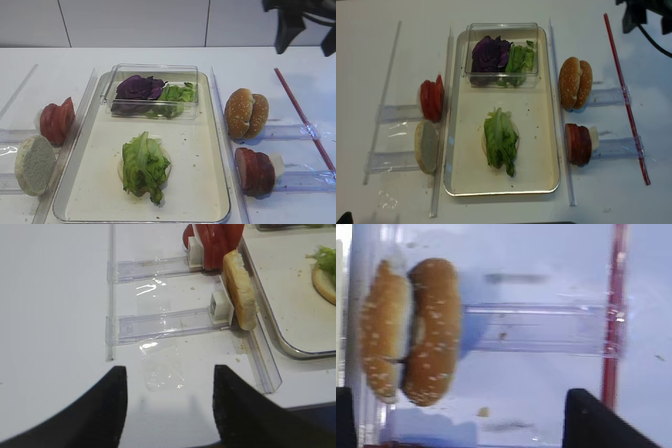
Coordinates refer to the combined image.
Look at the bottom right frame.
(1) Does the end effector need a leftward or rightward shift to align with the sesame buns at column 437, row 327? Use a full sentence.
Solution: In this image, the sesame buns at column 437, row 327 sits on the gripper's left.
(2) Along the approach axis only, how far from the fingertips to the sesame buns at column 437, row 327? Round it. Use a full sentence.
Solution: Ignoring sideways offset, the sesame buns at column 437, row 327 is ahead of the fingertips along the gripper's pointing direction by 10 cm.
